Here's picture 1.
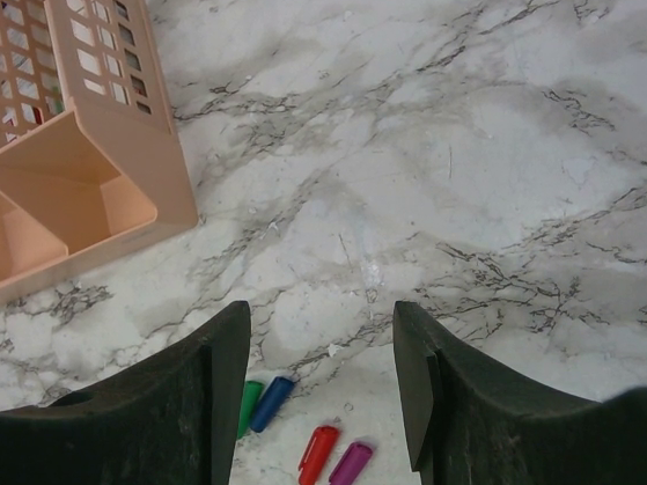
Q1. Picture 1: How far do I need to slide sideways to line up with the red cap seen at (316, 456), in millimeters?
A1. left by 9mm

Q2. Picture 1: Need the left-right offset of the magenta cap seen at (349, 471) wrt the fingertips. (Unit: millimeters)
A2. right by 11mm

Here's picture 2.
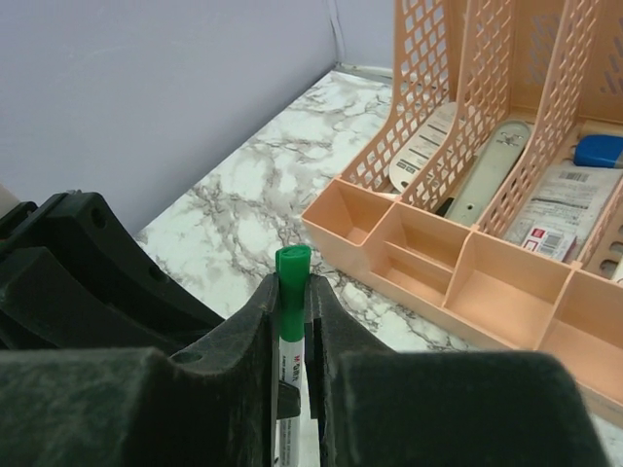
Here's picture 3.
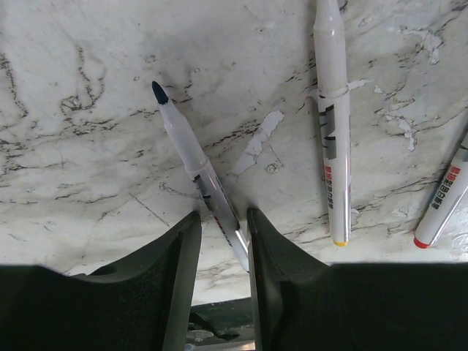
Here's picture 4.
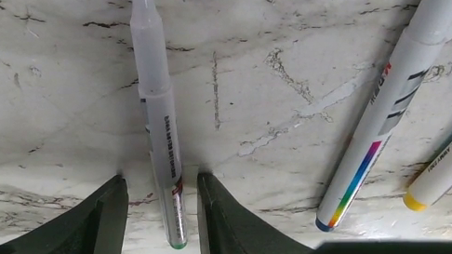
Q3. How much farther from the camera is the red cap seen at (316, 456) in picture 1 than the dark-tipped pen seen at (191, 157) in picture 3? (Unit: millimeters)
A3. 173mm

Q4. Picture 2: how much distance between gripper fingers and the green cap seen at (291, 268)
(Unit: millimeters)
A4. approximately 15mm

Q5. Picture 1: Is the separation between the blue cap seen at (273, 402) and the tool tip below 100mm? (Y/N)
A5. N

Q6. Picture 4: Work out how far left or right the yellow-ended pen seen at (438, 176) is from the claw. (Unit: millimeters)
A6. right by 103mm

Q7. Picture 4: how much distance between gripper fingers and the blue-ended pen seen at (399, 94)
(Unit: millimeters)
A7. approximately 89mm

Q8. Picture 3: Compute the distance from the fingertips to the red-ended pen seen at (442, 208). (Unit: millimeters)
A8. approximately 107mm

